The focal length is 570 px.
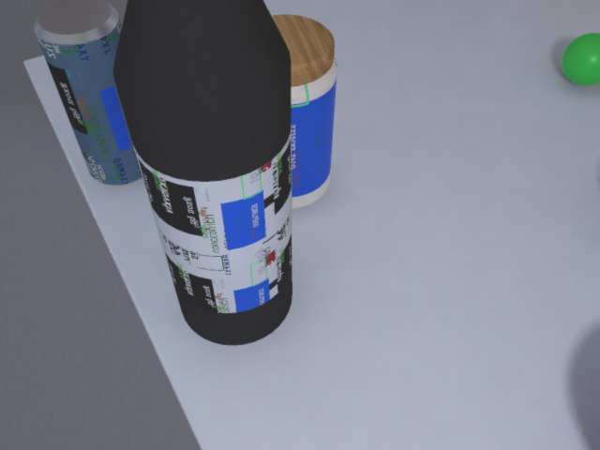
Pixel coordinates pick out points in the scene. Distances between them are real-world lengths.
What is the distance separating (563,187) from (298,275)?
229 mm

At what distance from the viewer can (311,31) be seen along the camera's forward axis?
365mm

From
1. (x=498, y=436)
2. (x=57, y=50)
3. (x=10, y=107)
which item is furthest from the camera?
(x=10, y=107)

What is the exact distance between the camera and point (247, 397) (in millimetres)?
344

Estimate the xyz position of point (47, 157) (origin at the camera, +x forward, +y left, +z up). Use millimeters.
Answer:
(1649, 728, 196)

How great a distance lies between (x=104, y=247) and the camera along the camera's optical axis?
4.730 ft

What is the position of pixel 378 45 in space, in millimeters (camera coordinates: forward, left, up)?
(583, -80, 183)

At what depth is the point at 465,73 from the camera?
0.554 m

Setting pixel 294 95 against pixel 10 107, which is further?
pixel 10 107

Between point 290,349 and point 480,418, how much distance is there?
0.397 feet

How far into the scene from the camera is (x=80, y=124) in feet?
1.327

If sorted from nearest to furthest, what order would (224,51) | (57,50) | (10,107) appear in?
1. (224,51)
2. (57,50)
3. (10,107)

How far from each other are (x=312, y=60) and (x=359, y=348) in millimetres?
182

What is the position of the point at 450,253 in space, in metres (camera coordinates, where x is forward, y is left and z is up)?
(0.414, -0.109, -0.021)

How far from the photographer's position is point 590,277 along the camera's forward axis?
40.1cm

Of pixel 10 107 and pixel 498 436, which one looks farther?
pixel 10 107

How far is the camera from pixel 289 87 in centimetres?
25.0

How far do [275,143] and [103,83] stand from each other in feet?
0.597

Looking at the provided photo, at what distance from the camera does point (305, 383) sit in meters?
0.350

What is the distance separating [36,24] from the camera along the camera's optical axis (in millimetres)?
363

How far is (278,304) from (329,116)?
0.131 meters

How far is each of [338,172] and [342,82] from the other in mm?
121
